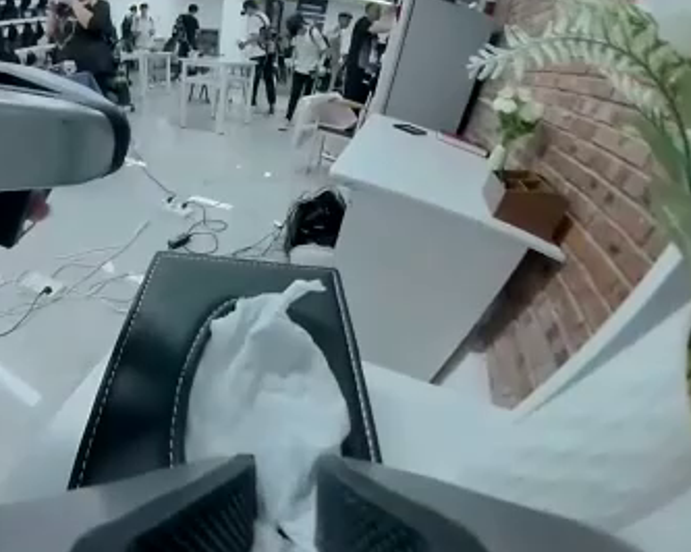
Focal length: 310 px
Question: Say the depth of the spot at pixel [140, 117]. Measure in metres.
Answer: around 3.033 m

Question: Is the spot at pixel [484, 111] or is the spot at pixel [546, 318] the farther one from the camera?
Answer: the spot at pixel [484, 111]

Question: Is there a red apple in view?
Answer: no

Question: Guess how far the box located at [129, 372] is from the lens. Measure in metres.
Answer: around 0.113 m

